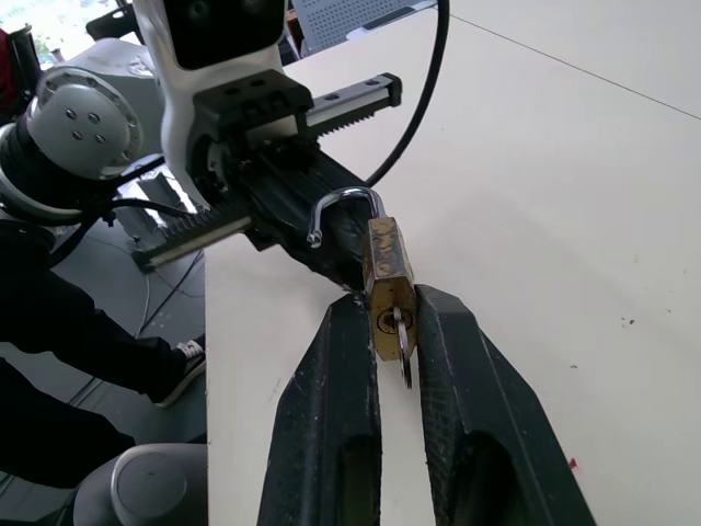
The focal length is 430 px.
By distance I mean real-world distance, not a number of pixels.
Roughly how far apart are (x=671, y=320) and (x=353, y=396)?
0.692 ft

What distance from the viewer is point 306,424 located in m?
0.062

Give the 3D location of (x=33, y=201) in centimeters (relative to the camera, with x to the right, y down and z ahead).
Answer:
(-17.8, -3.5, 24.3)

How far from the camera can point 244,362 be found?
25.9 centimetres

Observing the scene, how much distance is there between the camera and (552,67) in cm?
40.6

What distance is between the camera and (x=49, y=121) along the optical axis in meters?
0.215

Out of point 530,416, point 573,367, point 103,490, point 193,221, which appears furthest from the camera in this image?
point 103,490

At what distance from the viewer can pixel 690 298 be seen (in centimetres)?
20.9

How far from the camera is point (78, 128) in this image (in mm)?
217

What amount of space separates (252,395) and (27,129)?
18.5cm

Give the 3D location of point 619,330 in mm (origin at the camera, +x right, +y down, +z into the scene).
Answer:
(135, 33, 209)

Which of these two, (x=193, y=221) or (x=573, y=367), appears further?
(x=573, y=367)

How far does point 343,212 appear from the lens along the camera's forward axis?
5.21 inches

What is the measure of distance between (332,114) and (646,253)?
189mm

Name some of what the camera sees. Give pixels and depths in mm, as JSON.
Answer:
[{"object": "shackle", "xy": [341, 208], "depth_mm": 133}, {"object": "brass padlock", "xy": [386, 281], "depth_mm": 91}, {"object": "key", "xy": [404, 347], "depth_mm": 90}]

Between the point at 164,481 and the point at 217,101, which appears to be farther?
the point at 164,481

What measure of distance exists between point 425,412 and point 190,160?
137mm

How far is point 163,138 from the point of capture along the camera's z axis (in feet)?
0.550
